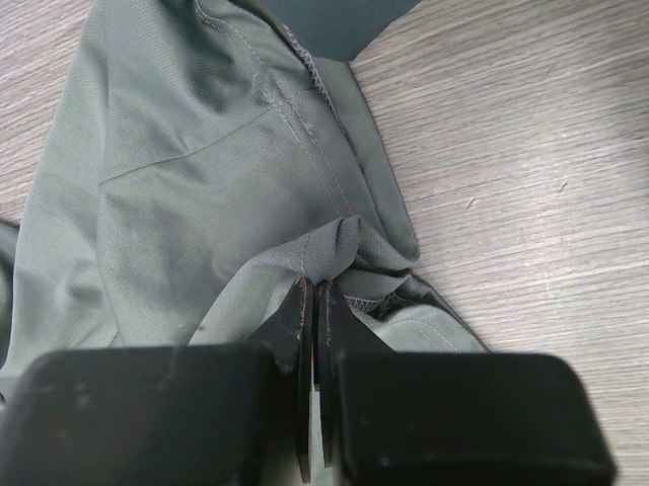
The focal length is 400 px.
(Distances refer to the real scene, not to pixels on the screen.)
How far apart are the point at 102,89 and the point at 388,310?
0.619ft

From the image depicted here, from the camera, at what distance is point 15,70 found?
0.724 ft

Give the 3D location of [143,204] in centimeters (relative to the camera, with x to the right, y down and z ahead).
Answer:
(-10.0, -2.1, 21.6)

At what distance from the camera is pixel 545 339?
0.198 m

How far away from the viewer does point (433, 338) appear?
7.90 inches

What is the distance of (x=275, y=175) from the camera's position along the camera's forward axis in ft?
0.659

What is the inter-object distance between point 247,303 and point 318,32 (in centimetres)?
11.3

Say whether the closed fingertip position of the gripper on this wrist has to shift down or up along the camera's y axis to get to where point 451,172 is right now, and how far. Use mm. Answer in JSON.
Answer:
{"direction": "up", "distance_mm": 51}

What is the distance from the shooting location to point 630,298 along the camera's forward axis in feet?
0.600

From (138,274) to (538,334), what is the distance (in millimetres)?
214

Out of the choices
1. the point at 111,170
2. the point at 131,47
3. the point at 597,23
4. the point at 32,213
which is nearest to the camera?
the point at 597,23

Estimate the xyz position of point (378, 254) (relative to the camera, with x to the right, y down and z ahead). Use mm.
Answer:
(25, 6, 189)

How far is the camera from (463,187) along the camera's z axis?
18.6 centimetres

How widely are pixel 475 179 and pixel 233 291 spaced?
0.399ft

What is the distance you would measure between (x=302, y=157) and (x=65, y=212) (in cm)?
15.1

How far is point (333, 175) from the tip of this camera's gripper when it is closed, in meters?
0.068

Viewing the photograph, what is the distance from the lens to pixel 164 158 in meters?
0.207

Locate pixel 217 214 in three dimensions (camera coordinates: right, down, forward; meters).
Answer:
(-0.058, -0.015, 0.213)

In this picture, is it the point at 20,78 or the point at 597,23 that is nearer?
the point at 597,23

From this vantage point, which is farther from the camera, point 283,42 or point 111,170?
point 111,170

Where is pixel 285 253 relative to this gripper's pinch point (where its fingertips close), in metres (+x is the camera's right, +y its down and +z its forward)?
(-0.014, -0.013, 0.016)

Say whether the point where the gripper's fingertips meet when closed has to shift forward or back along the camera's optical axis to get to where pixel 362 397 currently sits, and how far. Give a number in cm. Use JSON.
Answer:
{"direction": "back", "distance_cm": 11.6}

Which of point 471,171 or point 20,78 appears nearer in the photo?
point 471,171

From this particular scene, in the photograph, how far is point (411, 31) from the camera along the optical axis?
0.172 m

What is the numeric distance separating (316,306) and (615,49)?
0.519 ft

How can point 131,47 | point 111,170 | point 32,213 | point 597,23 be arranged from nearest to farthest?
point 597,23
point 131,47
point 111,170
point 32,213

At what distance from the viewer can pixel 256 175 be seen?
20.3 centimetres
